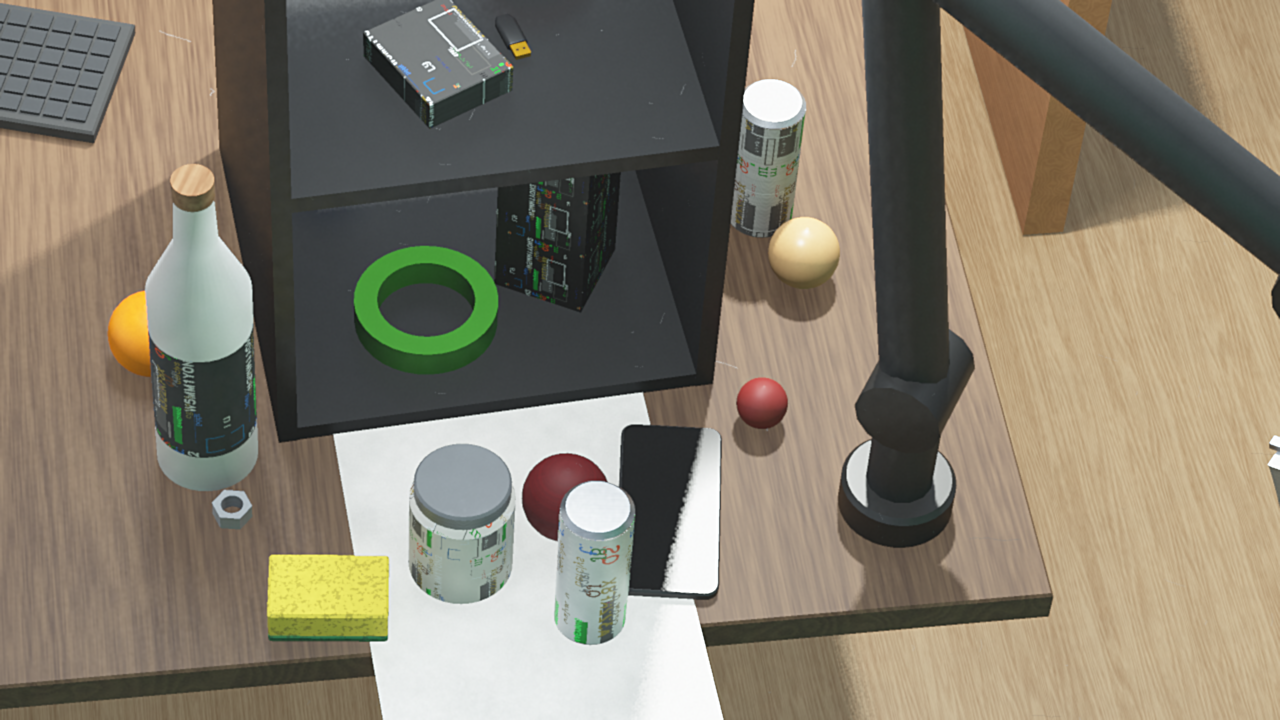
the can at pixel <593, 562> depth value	8.5 feet.
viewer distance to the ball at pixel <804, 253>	9.4 feet.
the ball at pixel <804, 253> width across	0.2 feet.
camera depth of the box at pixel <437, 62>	8.7 feet.
